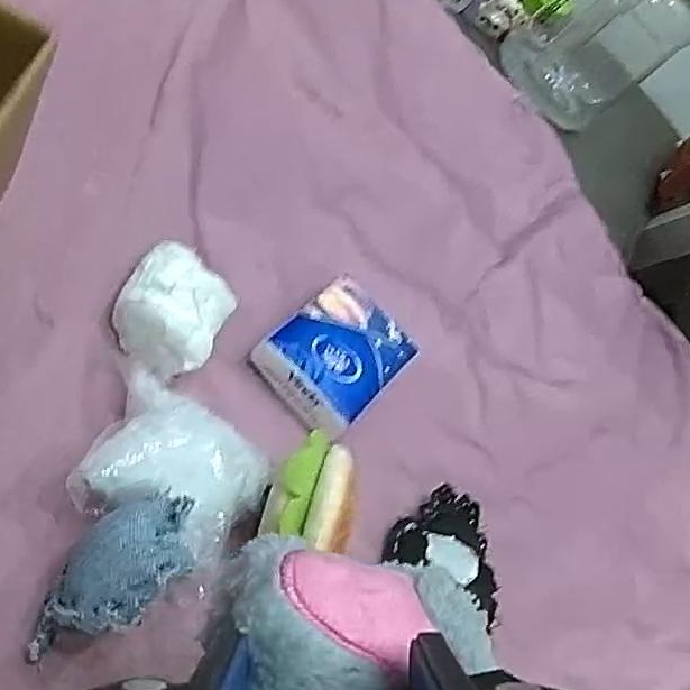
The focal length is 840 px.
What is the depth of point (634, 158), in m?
0.812
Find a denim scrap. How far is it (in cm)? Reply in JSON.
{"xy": [119, 570], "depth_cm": 23.6}
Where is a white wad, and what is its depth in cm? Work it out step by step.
Pixel: (172, 312)
Edge pixels: (133, 365), (206, 265)
Span in the image = √((206 − 133)² + (365 − 265)²) = 124 px
Real span ≈ 4.7 cm
Depth = focal length × real span / span in the image = 840 × 4.7 / 124 = 31.8 cm
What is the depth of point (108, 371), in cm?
30.3
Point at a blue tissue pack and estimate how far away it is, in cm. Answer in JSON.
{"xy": [338, 362], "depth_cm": 35.7}
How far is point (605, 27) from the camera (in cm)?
64.7
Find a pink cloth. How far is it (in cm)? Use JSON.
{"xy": [231, 76], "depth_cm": 40.3}
